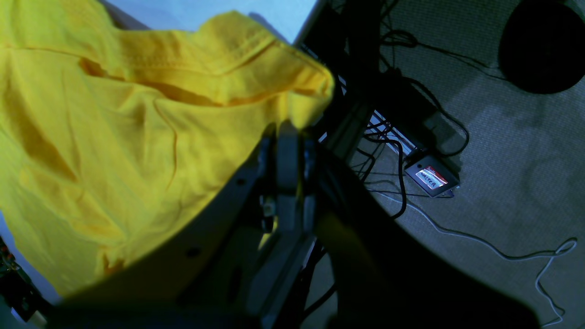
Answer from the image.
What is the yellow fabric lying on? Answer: A pale, flat surface
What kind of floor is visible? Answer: The floor is covered in grey carpet.
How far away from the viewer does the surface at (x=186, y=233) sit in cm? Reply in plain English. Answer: About 6.3 centimetres from the camera.
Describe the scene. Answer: A black gripper reaches in from the bottom toward a crumpled yellow cloth lying on a pale surface. To the right, a carpeted floor is visible below, with several cables and a small box with a red and white label. A round black object sits in the upper right corner.
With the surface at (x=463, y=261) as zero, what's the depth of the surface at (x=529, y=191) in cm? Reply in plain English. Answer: Looks like -16.5 centimetres.
